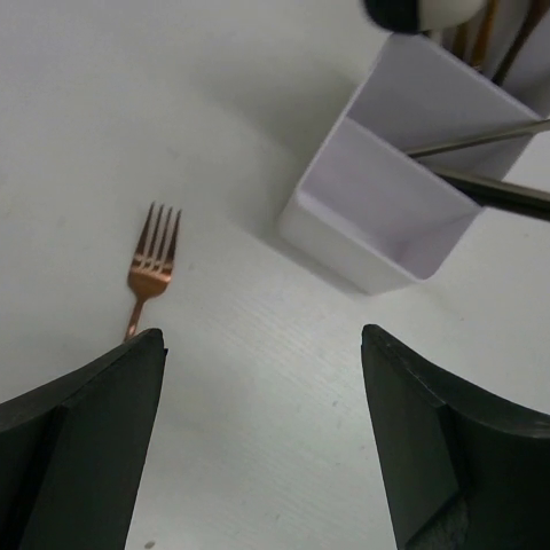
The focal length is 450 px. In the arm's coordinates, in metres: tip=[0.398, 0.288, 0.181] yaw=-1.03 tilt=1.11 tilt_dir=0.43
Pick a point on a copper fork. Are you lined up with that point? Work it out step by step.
Copper fork: at (150, 274)
Spot straight below the gripper: (224, 359)
Offset right in the image ≈ -0.049 m
Offset up in the image ≈ 0.055 m
Image right, in the arm's axes = (cos(yaw), sin(yaw)) = (cos(-1.03), sin(-1.03)) = (0.515, -0.857)
Image up, in the arm's axes = (-sin(yaw), cos(yaw)) = (0.857, 0.515)
Move = offset right × image right + offset up × image up = -0.049 × (0.515, -0.857) + 0.055 × (0.857, 0.515) = (0.022, 0.070) m
Target = tip + move = (0.398, 0.288) + (0.022, 0.070) = (0.420, 0.358) m
Distance to move = √(0.022² + 0.070²) = 0.073 m
Lined up (within 0.02 m)? 0.073 ≥ 0.02, so no
